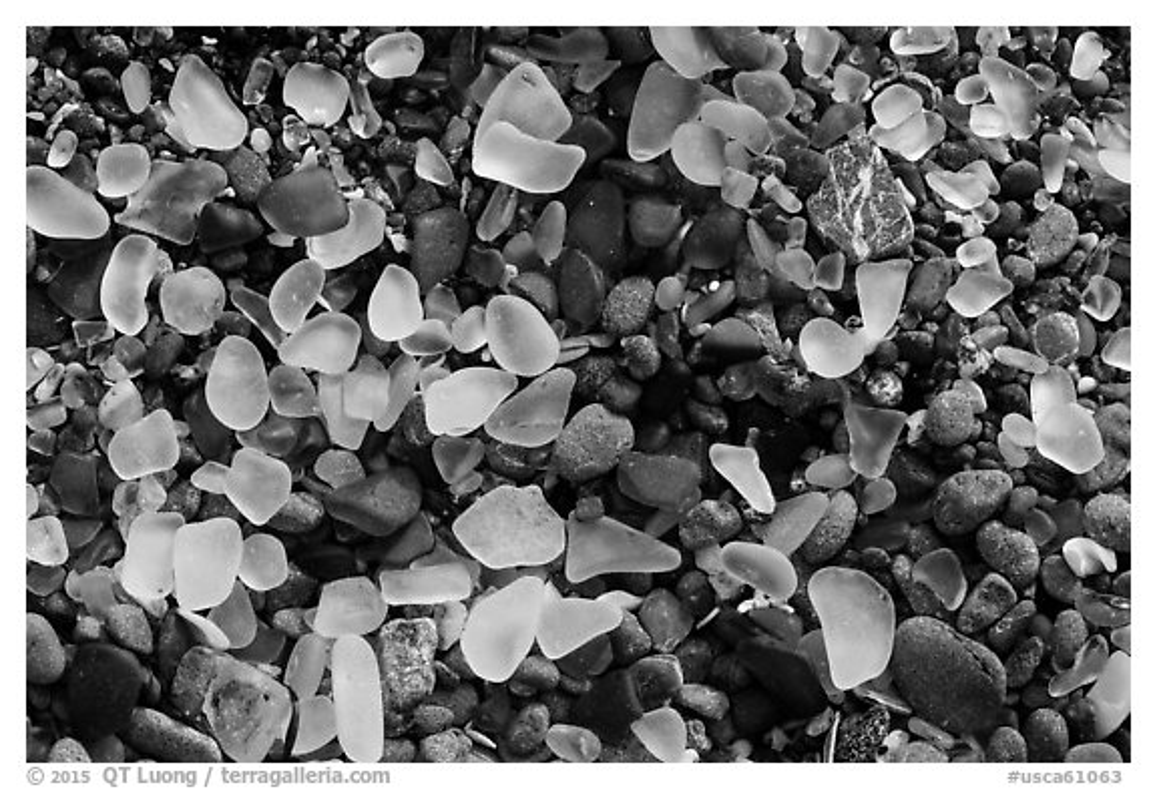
**Longest visible extent of the pebble at (949, 675)?**
approximately 23 millimetres

**How wide does the pebble at (949, 675) measure?**
approximately 16 millimetres

**I'm curious how long the sea glass piece at (358, 699) is.**
approximately 21 millimetres

**Confirm or deny: the large speckled stone at (860, 203) is wider than 33 millimetres.**
no

**Tell me how far into the scene the large speckled stone at (860, 203) sits, measured from the camera.**
approximately 361 millimetres

**width of the sea glass piece at (358, 699)?**
approximately 8 millimetres

